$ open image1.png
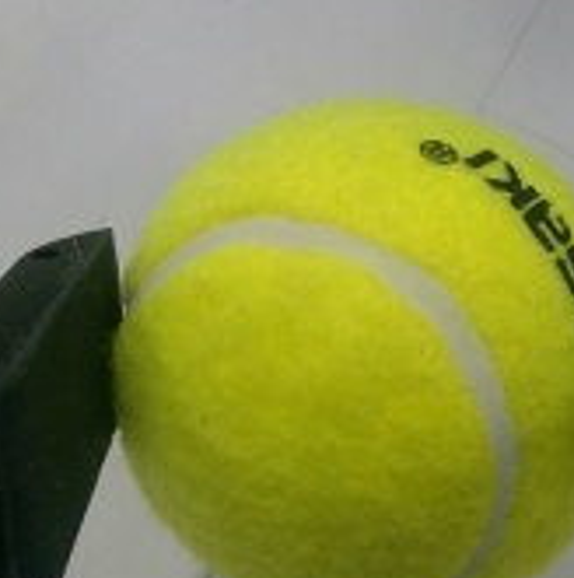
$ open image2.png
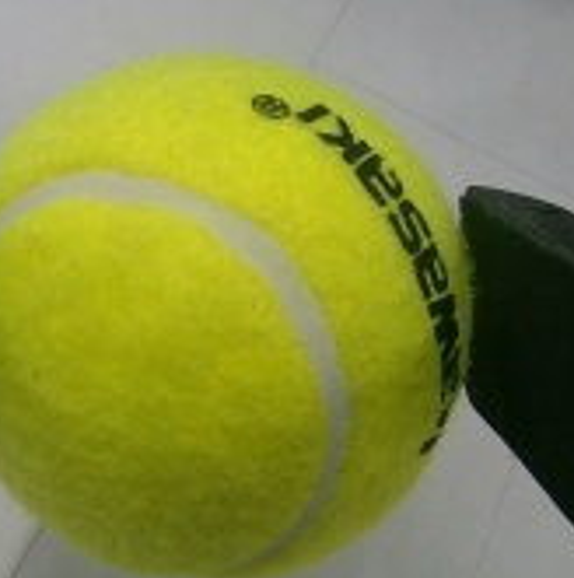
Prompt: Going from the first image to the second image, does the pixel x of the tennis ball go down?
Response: yes

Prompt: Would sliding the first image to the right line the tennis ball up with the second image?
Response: no

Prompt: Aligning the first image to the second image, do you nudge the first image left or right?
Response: left

